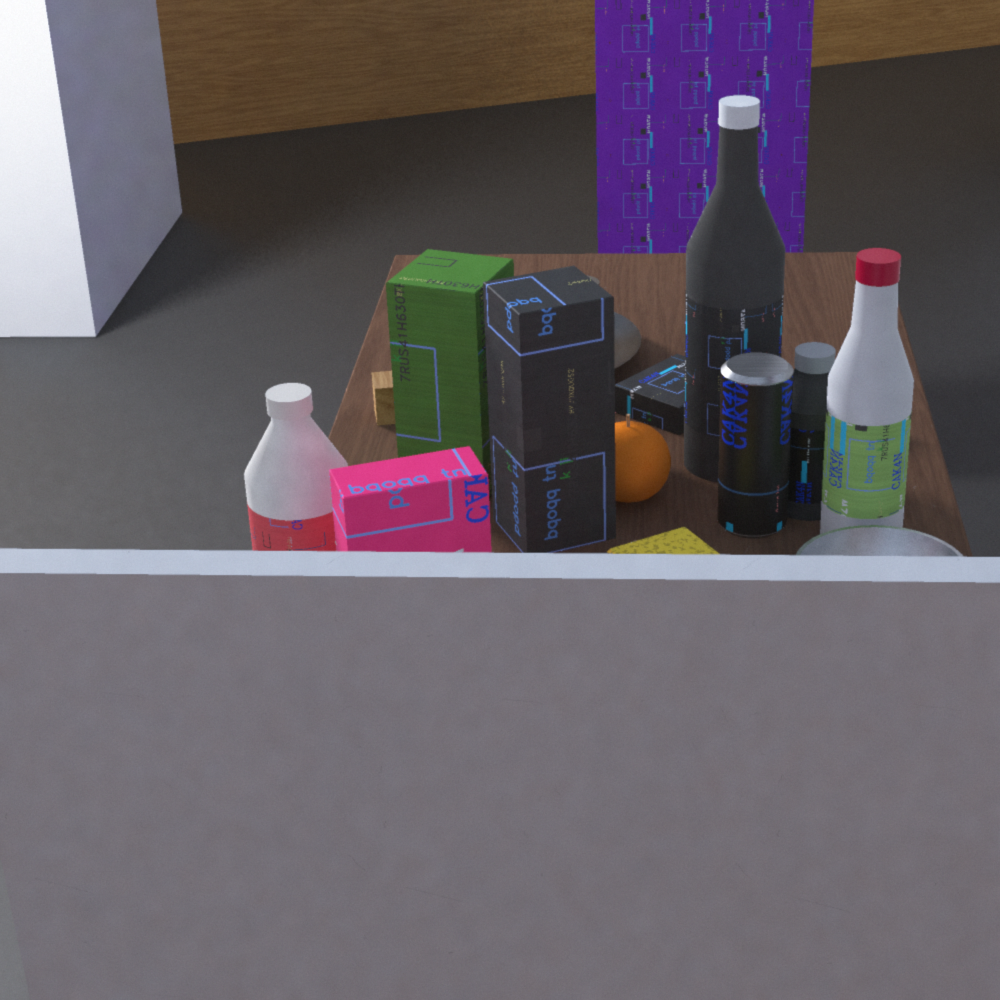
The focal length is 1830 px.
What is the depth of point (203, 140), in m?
4.715
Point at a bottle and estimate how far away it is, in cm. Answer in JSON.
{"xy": [729, 282], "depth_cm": 138.9}
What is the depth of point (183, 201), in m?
4.291
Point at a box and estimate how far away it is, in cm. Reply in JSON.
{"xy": [441, 352], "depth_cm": 140.4}
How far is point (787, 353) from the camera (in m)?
1.692
